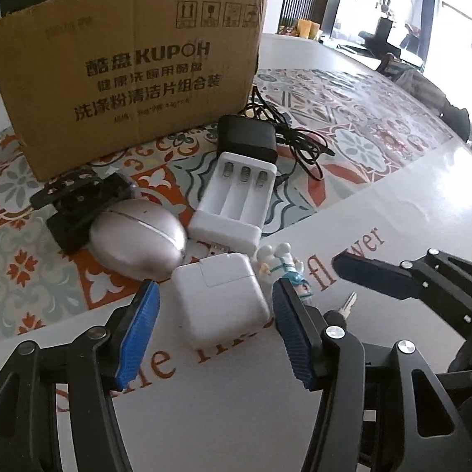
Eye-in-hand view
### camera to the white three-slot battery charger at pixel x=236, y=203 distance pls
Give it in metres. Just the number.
0.181

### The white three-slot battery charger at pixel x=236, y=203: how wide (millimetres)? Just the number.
47

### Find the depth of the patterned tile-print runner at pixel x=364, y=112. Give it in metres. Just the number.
0.345

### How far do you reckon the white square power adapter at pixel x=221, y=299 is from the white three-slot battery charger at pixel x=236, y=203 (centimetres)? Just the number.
7.9

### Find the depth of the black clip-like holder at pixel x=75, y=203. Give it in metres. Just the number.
0.147

